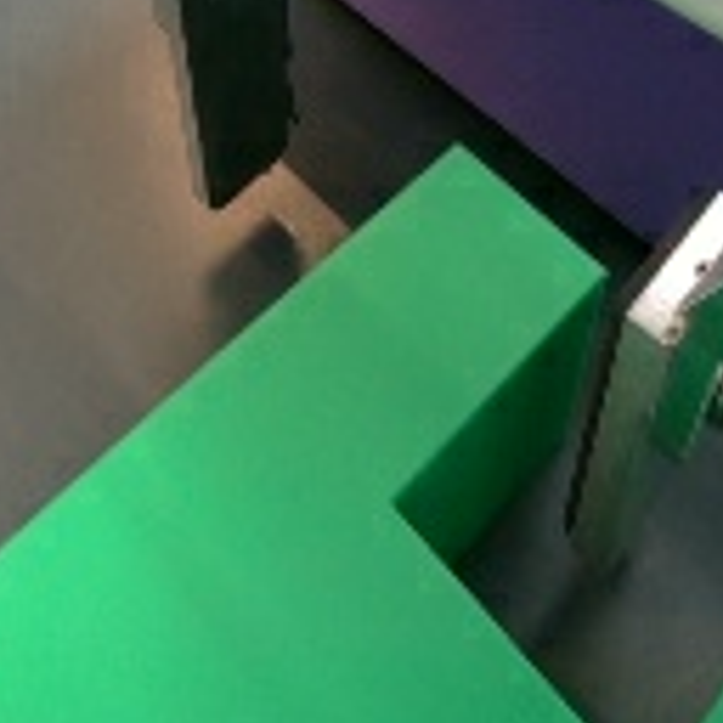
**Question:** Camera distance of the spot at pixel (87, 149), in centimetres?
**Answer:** 19.0

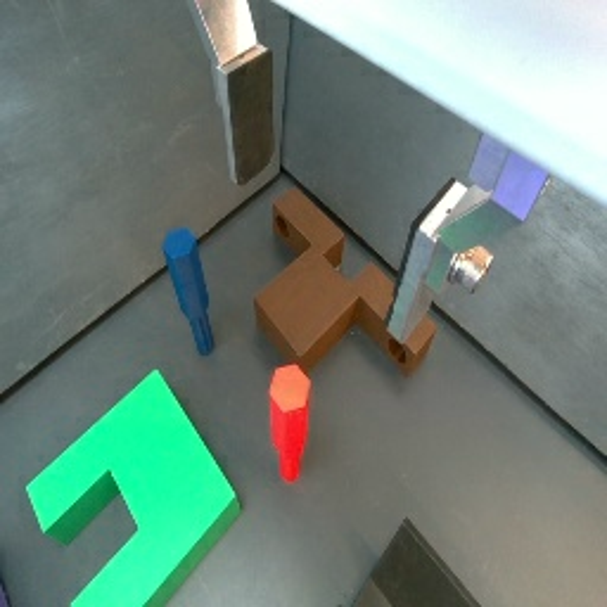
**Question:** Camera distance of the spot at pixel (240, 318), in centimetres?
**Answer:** 34.4

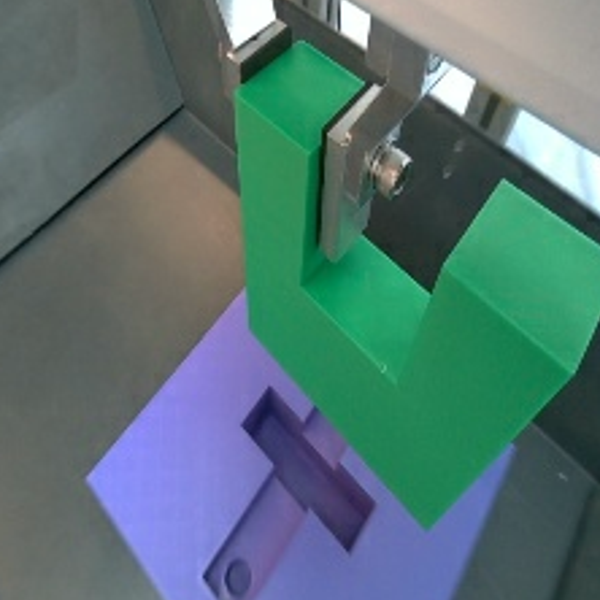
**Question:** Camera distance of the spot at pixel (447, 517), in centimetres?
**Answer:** 30.9

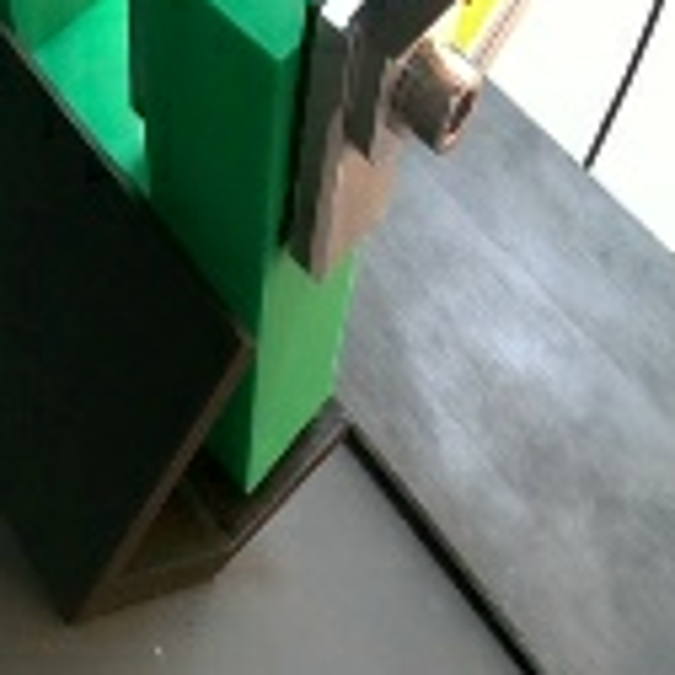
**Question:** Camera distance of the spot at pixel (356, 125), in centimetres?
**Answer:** 11.7

